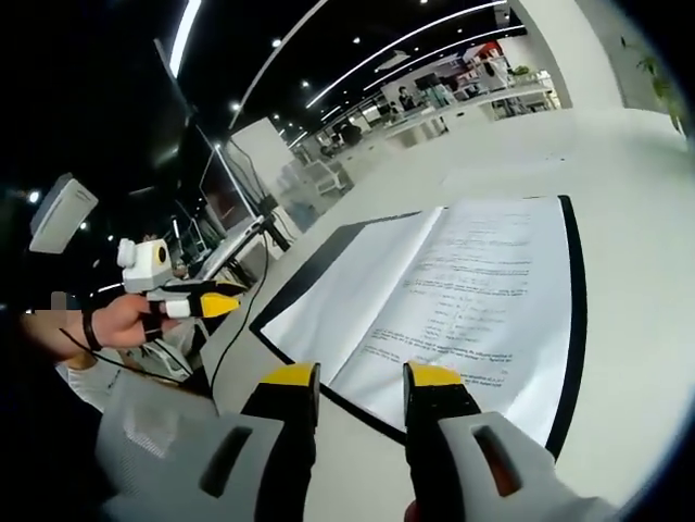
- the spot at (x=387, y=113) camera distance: 4.294 m
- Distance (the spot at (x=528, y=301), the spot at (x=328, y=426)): 0.198 m
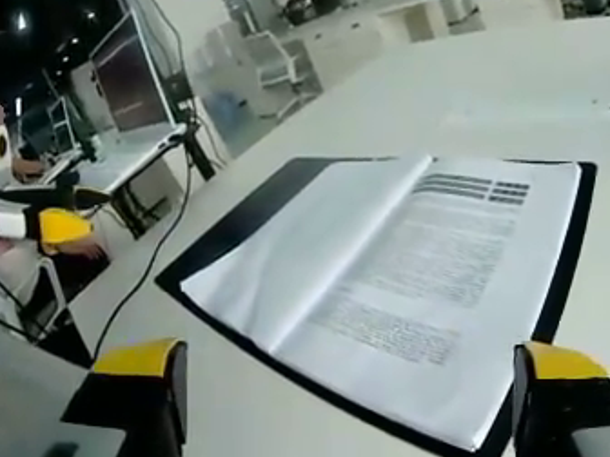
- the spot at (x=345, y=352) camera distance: 0.277 m
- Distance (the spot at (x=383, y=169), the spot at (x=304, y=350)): 0.283 m
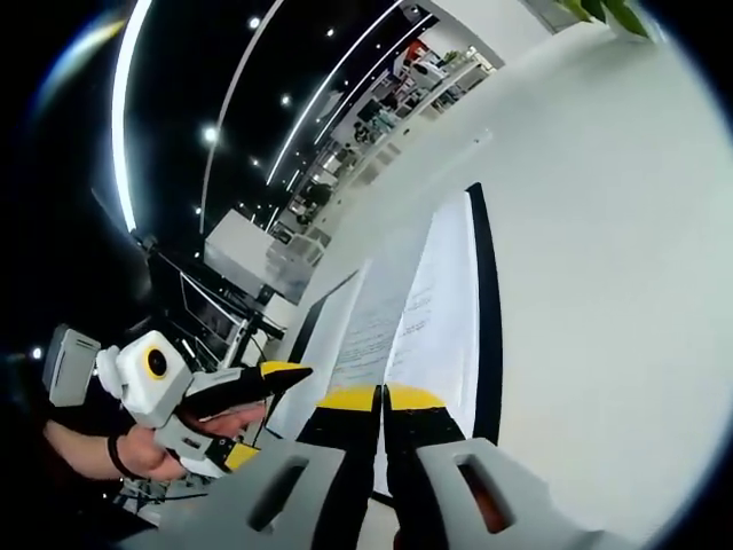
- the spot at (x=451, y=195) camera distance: 0.300 m
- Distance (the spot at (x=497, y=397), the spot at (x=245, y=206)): 5.504 m
